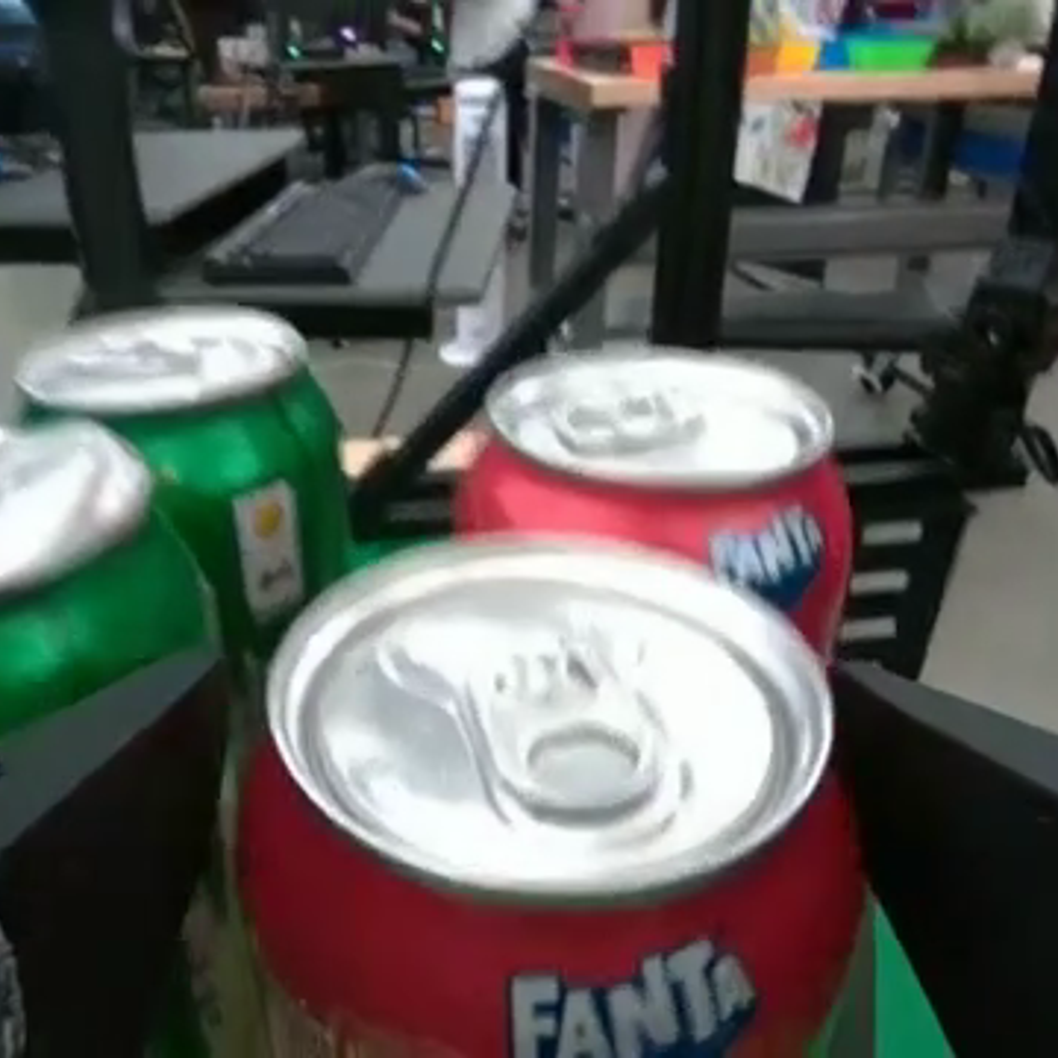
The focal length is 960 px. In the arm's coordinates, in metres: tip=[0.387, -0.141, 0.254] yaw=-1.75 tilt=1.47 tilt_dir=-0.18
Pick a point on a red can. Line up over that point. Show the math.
Red can: pixel (559, 794)
Spot straight below the gripper: (521, 704)
Gap right in the image ≈ 0.001 m
Gap up in the image ≈ -0.028 m
Image right, in the arm's axes = (cos(yaw), sin(yaw)) = (cos(-1.75), sin(-1.75)) = (-0.178, -0.984)
Image up, in the arm's axes = (-sin(yaw), cos(yaw)) = (0.984, -0.178)
Move = gap right × image right + gap up × image up = 0.001 × (-0.178, -0.984) + (-0.028) × (0.984, -0.178) = (-0.028, 0.004) m
Target = tip + move = (0.387, -0.141) + (-0.028, 0.004) = (0.359, -0.137) m
Length of the move = √((-0.028)² + 0.004²) = 0.028 m
Lined up before the move (within 0.02 m)? 0.028 ≥ 0.02, so no
